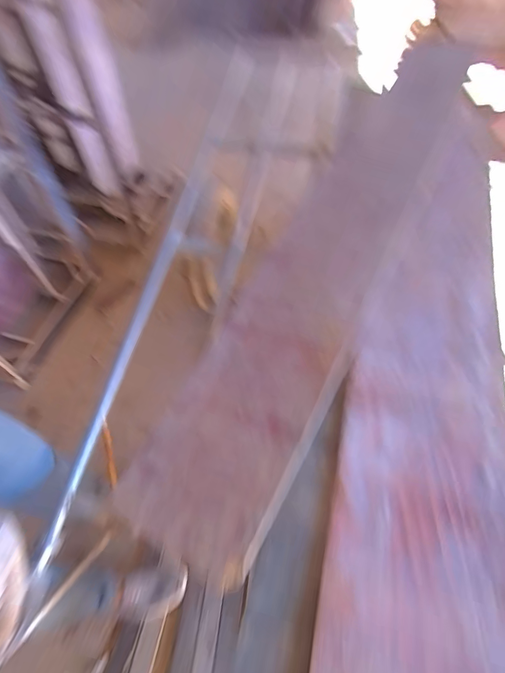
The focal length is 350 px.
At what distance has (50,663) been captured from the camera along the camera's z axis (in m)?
0.847

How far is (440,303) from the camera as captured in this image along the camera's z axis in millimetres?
745

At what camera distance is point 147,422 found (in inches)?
44.86

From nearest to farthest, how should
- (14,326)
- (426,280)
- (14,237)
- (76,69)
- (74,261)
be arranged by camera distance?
(426,280) → (76,69) → (14,237) → (14,326) → (74,261)

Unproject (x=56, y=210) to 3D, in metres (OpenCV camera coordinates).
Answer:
(-0.707, -0.451, 1.340)

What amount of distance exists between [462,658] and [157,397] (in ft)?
3.152

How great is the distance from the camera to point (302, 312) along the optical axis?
2.633ft

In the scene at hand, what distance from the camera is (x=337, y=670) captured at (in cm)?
43.3

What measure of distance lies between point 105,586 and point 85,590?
1.72 inches

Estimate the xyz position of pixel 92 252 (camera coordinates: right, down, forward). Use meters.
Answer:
(-0.711, -0.370, 1.626)

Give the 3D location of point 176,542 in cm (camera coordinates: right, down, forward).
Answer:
(-12.3, 33.9, 55.6)

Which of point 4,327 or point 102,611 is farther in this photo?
point 4,327

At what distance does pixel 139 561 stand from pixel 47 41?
4.934 feet

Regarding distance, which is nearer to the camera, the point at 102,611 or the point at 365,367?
the point at 365,367

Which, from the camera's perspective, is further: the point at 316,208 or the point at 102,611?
the point at 316,208

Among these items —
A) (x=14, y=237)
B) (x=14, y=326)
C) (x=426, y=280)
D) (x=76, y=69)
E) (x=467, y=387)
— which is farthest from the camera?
(x=14, y=326)

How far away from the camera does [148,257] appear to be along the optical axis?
63.07 inches

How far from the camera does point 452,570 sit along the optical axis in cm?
48.1

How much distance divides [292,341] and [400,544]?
41.3 cm

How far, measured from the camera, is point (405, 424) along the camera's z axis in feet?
2.051

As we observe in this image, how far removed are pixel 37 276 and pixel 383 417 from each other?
1344mm

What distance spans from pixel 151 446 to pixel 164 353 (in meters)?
0.551

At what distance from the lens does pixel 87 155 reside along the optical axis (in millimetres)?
1383
